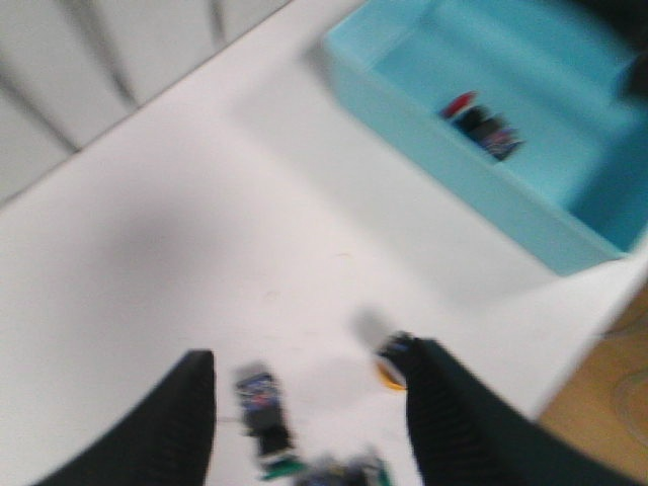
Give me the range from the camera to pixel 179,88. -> Pixel 179,88 sits 56 centimeters from the camera.
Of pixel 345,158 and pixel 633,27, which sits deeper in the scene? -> Comparing pixel 345,158 with pixel 633,27, the object at greater depth is pixel 345,158.
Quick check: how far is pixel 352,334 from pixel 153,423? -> Going straight from pixel 352,334 to pixel 153,423 covers 40 centimeters.
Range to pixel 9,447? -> The camera depth at pixel 9,447 is 43 centimeters.
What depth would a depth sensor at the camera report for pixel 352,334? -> Pixel 352,334 has a depth from the camera of 46 centimeters.
